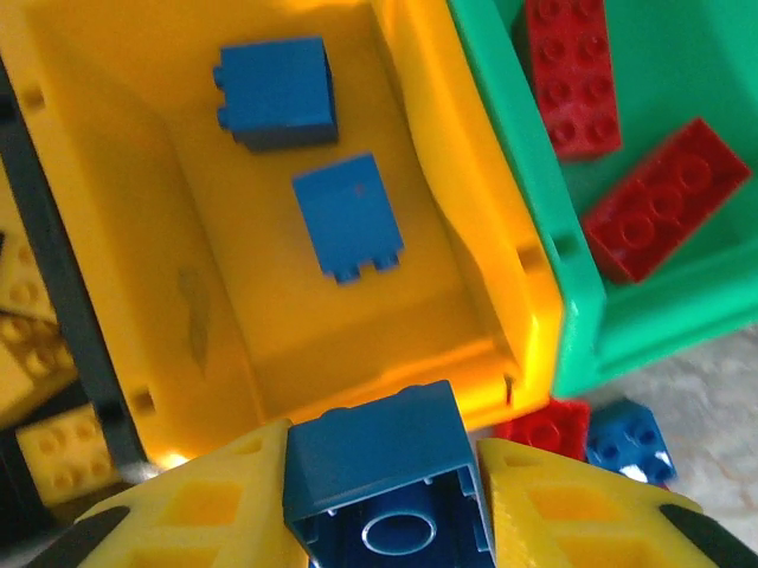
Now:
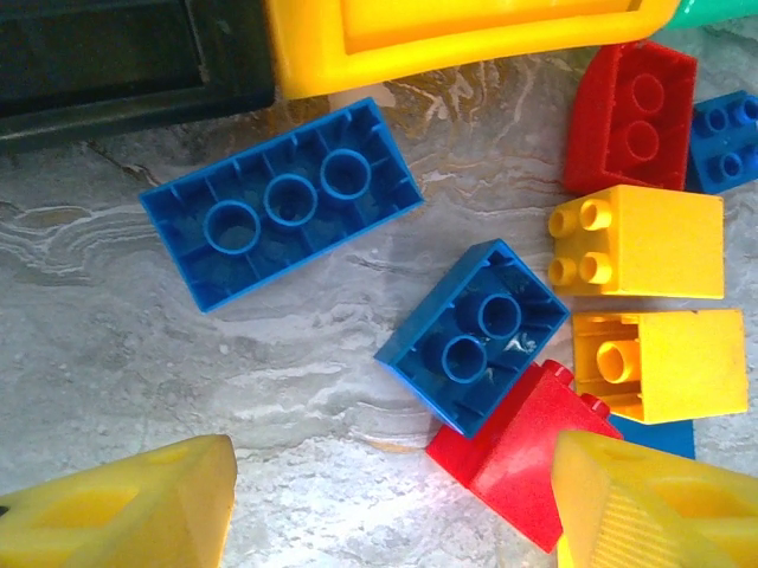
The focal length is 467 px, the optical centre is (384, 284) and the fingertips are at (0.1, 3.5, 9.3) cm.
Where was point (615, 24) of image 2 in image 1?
[497, 414]
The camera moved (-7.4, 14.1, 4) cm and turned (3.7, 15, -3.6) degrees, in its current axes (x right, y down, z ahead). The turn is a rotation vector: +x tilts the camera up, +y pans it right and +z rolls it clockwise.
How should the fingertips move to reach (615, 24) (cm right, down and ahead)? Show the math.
In image 1: (497, 414)
Lens distortion: small
With the camera's turn undone = (497, 414) rotated by (-3.7, -15, 3.6) degrees = (364, 446)
Shift in y = 446 - 24 = 422 px
Pixels from centre = 446 - 284 = 162 px
Depth = (focal length · move down - pixels from centre · move ahead) / shift = (467 · 14.1 - 162 · 4) / 422 = (6584.7 - 648) / 422 = 5936.7 / 422 = 14.1 cm
Right of the camera ≈ 7.1 cm
Down from the camera ≈ -8.0 cm
Offset = (right, down, depth) - fingertips = (7.1, -8.0, 14.1) - (0.1, 3.5, 9.3) = (7.0, -11.5, 4.8) cm
If I closed now, would that point be between the fingertips? no
